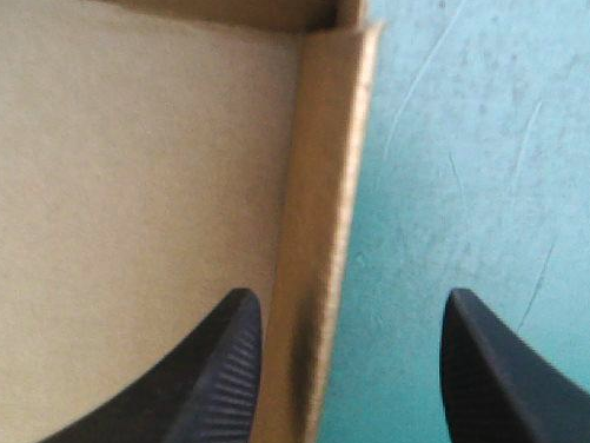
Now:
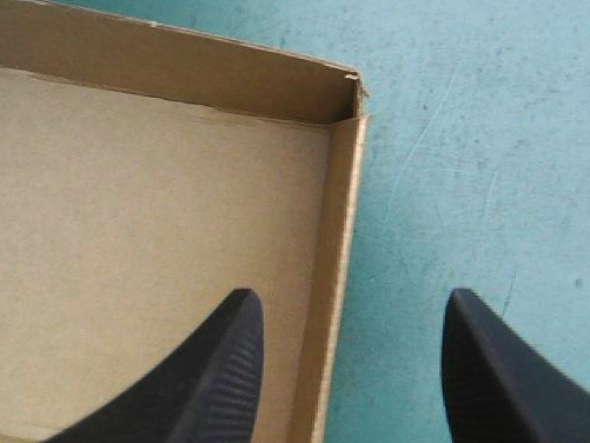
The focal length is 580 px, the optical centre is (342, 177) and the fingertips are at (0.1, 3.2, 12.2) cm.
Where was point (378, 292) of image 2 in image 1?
[367, 275]
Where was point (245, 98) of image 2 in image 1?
out of view
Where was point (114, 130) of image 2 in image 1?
out of view
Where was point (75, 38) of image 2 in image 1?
out of view
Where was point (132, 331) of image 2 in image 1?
[25, 335]
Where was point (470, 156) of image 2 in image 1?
[503, 80]
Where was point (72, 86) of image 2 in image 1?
out of view
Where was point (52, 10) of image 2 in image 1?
out of view
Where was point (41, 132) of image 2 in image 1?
out of view
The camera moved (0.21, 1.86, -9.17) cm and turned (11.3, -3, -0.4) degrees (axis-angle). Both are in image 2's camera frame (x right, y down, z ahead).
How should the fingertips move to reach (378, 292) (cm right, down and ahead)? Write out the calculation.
In image 1: (367, 275)
Lens distortion: small
Corrected for the turn = (367, 275) rotated by (-11.3, 3, 0.4) degrees = (399, 399)
Disparity in y = 399 - 292 = 107 px
Pixels from centre = 399 - 177 = 222 px
Depth = (focal length * move down - pixels from centre * move ahead) / disparity = (580 * 1.86 - 222 * (-9.17)) / 107 = (1078.8 - (-2035.74)) / 107 = 3114.54 / 107 = 29.1 cm
Right of the camera = (x - centre x) * depth / focal length = (378 - 342) * 29.1 / 580 = 1.8 cm
Down from the camera = (y - centre y) * depth / focal length = (292 - 177) * 29.1 / 580 = 5.8 cm
Offset = (right, down, depth) - fingertips = (1.8, 5.8, 29.1) - (0.1, 3.2, 12.2) = (1.7, 2.6, 16.9) cm
Is that point where the fingertips would close? no
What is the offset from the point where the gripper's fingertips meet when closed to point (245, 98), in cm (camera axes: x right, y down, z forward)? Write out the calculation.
In image 1: out of view, so can't triangulate
Estimated depth ≈ 27.3 cm
Right of the camera = (x - centre x) * depth / focal length = (245 - 342) * 27.3 / 580 = -4.6 cm
Down from the camera = (y - centre y) * depth / focal length = (98 - 177) * 27.3 / 580 = -3.7 cm
Offset = (right, down, depth) - fingertips = (-4.6, -3.7, 27.3) - (0.1, 3.2, 12.2) = (-4.7, -6.9, 15.1) cm
Is that point where the fingertips would close? no
